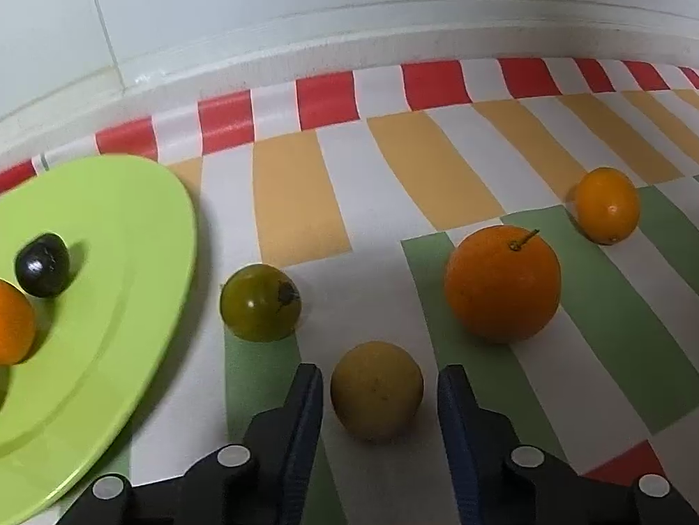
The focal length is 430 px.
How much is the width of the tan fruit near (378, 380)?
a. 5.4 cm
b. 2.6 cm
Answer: b
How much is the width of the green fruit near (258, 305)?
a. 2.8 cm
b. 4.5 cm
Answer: a
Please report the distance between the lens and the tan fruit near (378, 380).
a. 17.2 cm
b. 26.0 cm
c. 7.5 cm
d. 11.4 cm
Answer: d
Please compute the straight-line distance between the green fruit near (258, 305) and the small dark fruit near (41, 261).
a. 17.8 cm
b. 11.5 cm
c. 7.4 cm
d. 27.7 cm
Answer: b
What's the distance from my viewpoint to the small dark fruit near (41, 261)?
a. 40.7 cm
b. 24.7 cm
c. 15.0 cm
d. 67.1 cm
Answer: c
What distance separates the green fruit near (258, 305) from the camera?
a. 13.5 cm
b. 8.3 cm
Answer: a
